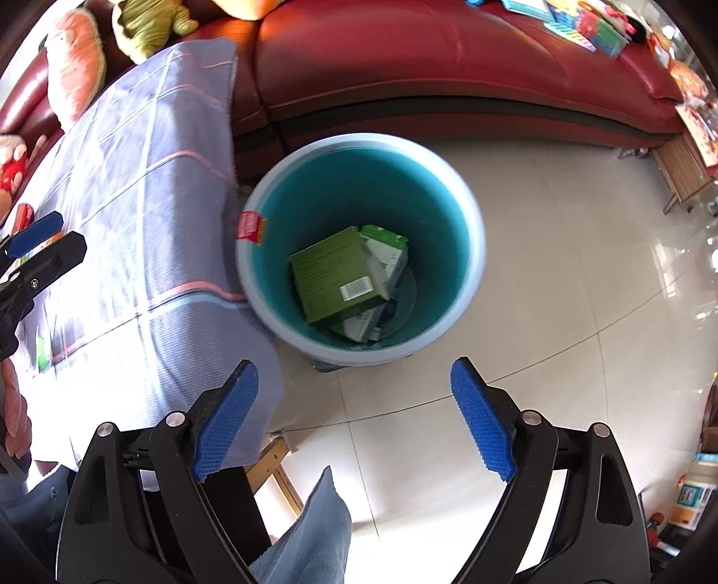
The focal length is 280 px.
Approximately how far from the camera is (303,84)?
38.3 centimetres

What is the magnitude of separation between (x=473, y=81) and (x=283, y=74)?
0.369 meters

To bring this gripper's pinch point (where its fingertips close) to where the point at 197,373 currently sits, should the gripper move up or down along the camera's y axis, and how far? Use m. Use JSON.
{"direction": "down", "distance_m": 0.021}

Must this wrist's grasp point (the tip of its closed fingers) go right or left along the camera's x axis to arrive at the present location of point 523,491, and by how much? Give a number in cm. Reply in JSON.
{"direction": "right", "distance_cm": 3.8}

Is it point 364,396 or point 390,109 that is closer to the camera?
point 390,109

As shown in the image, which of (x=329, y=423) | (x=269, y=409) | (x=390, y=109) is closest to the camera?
(x=269, y=409)

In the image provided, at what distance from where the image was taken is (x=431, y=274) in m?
0.387

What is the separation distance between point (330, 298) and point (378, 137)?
193 millimetres

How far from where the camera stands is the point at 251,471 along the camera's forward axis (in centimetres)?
39.7

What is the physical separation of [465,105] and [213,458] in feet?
2.291

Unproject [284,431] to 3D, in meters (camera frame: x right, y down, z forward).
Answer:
(-0.175, 0.349, 0.606)

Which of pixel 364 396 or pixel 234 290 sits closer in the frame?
pixel 234 290

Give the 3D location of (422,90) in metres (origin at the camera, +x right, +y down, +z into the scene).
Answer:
(0.133, -0.396, 0.431)

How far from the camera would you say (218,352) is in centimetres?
17.5

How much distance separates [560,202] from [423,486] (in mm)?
957

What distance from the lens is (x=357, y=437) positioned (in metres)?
0.596

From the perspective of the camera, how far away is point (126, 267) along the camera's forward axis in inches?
7.14

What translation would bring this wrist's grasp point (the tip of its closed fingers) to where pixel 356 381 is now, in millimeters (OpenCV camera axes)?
(1, 179, 499)

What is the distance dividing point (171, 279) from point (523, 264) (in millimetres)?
787

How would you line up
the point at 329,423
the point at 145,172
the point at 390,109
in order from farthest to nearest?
the point at 329,423, the point at 390,109, the point at 145,172

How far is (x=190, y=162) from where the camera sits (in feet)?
0.712

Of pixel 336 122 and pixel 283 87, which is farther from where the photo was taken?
pixel 336 122

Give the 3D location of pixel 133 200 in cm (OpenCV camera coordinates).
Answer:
(-22.0, -8.9, 19.8)

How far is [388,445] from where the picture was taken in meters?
0.587

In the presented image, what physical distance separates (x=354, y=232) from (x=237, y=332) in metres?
0.195

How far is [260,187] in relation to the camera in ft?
0.841

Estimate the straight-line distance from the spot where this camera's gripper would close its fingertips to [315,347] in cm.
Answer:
9.6
